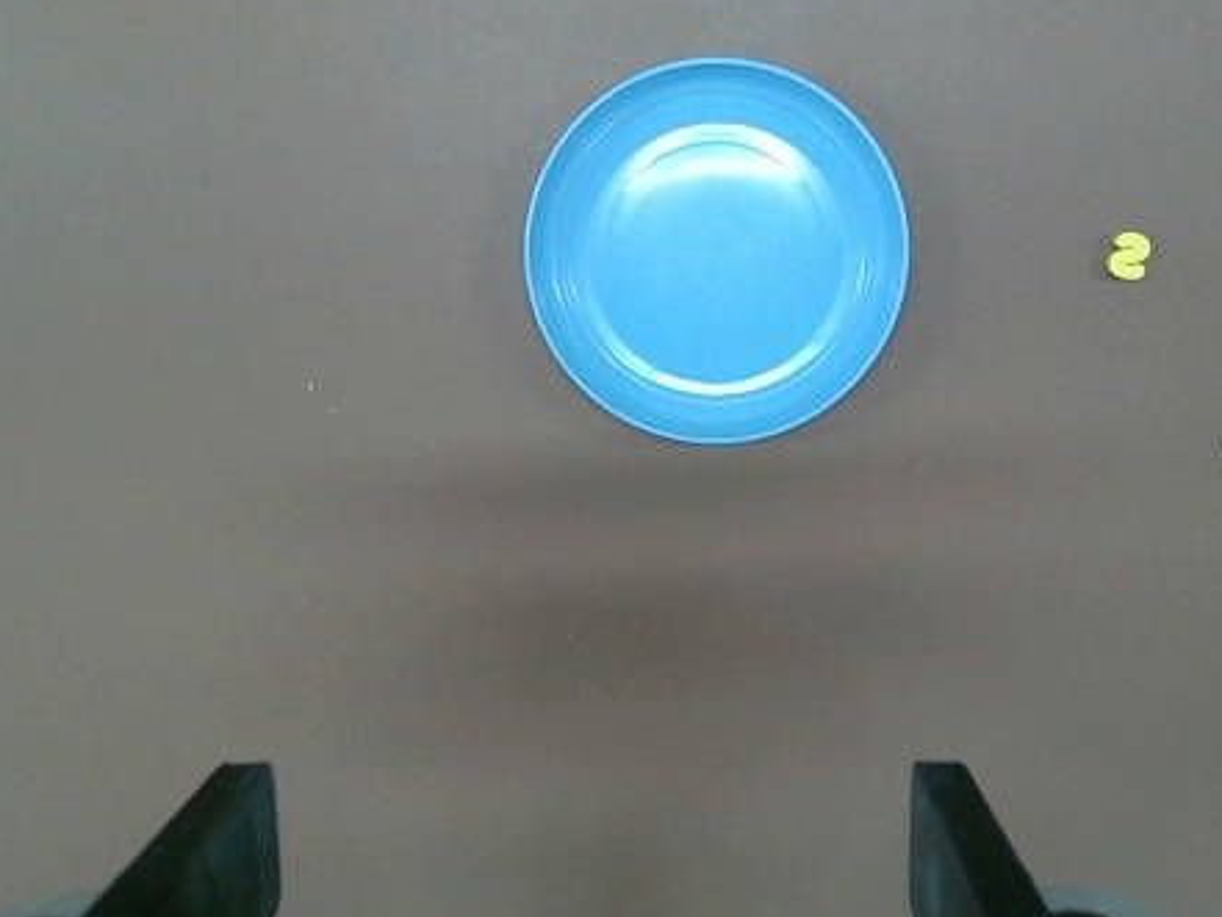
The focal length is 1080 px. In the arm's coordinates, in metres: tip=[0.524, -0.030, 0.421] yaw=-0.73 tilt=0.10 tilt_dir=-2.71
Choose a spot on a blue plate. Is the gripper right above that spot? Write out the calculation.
Blue plate: pixel (716, 217)
Going straight down, the gripper lands at: (677, 354)
Error right in the image ~ 0.022 m
Error up in the image ~ 0.072 m
Image right, in the arm's axes = (cos(yaw), sin(yaw)) = (cos(-0.73), sin(-0.73)) = (0.745, -0.667)
Image up, in the arm's axes = (-sin(yaw), cos(yaw)) = (0.667, 0.745)
Move = error right * image right + error up * image up = 0.022 * (0.745, -0.667) + 0.072 * (0.667, 0.745) = (0.064, 0.039) m
Goal = tip + move = (0.524, -0.030) + (0.064, 0.039) = (0.588, 0.009) m
Length of the move = sqrt(0.064**2 + 0.039**2) = 0.075 m
Lined up (within 0.02 m)? 0.075 >= 0.02, so no
